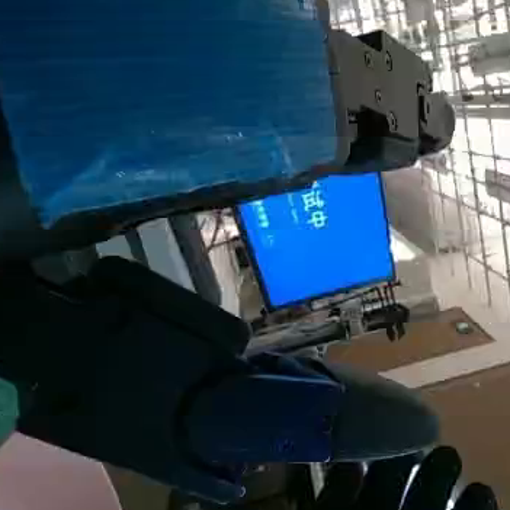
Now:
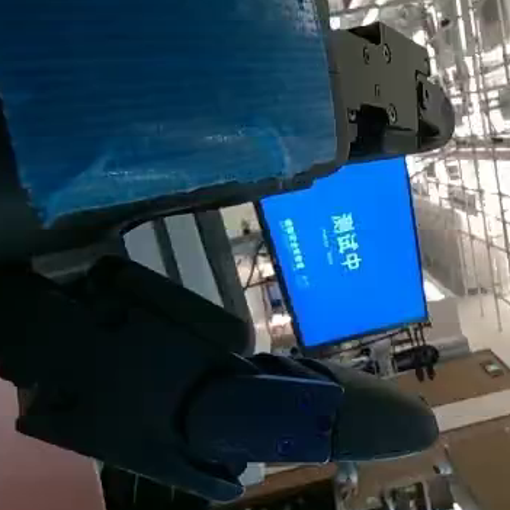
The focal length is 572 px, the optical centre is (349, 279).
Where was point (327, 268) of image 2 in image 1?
[293, 226]
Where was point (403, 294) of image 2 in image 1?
[370, 253]
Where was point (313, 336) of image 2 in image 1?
[280, 295]
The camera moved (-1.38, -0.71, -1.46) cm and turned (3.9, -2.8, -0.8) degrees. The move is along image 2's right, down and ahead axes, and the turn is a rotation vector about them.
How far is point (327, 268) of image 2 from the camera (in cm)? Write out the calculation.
In image 1: (293, 226)
Lens distortion: small
Corrected for the turn = (293, 226) rotated by (-3.9, 2.8, 0.8) degrees = (322, 265)
Shift in x = 322 - 327 = -5 px, too small to triangulate
Depth by eye ≈ 127.3 cm
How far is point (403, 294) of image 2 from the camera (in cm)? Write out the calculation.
In image 1: (370, 253)
Lens distortion: small
Corrected for the turn = (370, 253) rotated by (-3.9, 2.8, 0.8) degrees = (398, 292)
Shift in x = 398 - 403 = -5 px, too small to triangulate
Depth by eye ≈ 136.0 cm
